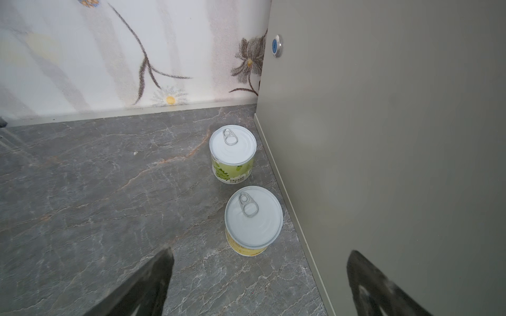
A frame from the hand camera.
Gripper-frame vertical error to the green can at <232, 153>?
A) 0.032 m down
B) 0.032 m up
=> A) 0.032 m down
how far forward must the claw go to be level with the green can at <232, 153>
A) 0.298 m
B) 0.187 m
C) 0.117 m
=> B) 0.187 m
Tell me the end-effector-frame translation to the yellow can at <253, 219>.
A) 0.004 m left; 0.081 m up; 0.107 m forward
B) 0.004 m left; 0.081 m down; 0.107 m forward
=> B) 0.004 m left; 0.081 m down; 0.107 m forward
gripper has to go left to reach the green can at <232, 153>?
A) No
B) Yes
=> B) Yes
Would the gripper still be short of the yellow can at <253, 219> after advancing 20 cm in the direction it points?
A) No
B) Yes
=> A) No
